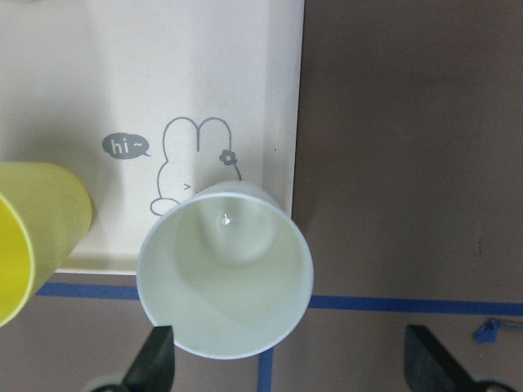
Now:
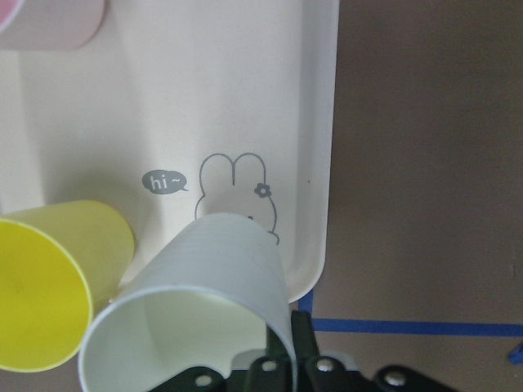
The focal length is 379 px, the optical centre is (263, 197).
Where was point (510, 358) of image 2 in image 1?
[476, 337]
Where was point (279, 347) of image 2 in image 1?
on the gripper
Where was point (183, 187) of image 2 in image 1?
[145, 152]
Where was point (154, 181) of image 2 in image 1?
[115, 145]
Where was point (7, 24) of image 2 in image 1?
out of view
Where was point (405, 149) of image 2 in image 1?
[374, 119]
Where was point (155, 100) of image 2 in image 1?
[117, 58]
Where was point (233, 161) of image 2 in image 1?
[198, 125]
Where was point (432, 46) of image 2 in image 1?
[401, 13]
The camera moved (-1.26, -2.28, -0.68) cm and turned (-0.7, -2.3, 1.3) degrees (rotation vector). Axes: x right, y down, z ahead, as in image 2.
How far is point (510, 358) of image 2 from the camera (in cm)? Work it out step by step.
Match in image 1: (476, 337)
Lens distortion: small
Corrected for the turn = (476, 337) rotated by (0.7, 2.3, -1.3) degrees = (499, 330)
Shift in y = 330 - 358 = -28 px
Pixels from centre = 330 - 197 = 133 px
Depth = (focal length · move down - pixels from centre · move ahead) / shift = (379 · (-2.28) - 133 · (-0.68)) / (-28) = (-864.12 - (-90.44)) / (-28) = -773.68 / (-28) = 27.6 cm
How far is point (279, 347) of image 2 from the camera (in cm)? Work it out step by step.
Match in image 1: it moves with the camera, so can't triangulate
Estimated depth ≈ 12.7 cm
